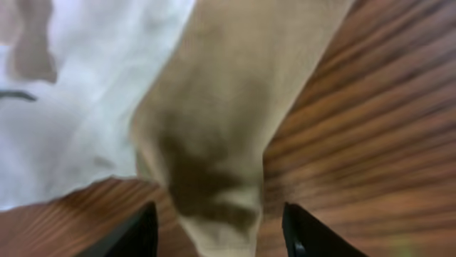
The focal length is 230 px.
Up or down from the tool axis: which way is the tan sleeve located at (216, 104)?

up

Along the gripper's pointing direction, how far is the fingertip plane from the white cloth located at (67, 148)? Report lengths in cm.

5.1 cm

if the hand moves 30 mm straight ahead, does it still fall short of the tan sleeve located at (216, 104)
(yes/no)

no

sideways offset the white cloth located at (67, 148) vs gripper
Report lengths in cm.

9.8 cm left

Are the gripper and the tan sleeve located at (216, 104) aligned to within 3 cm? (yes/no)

no

